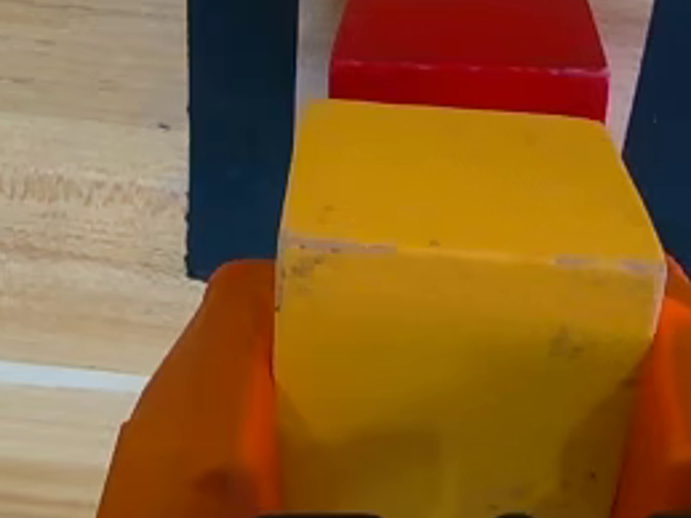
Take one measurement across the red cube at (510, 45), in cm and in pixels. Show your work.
Real size: about 3.9 cm
Edges: (338, 31), (604, 54)
Apparent size = sqrt((604 - 338)^2 + (54 - 31)^2) = 267 px
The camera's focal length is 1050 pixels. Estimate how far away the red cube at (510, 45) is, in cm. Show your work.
Depth = focal length * real size / apparent size = 1050 * 3.9 / 267 = 15.3 cm
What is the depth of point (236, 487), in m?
0.102
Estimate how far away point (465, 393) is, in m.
0.120
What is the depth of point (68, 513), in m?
0.252
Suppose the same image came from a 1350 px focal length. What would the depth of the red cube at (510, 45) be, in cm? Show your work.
Depth = focal length * real size / apparent size = 1350 * 3.9 / 267 = 19.7 cm
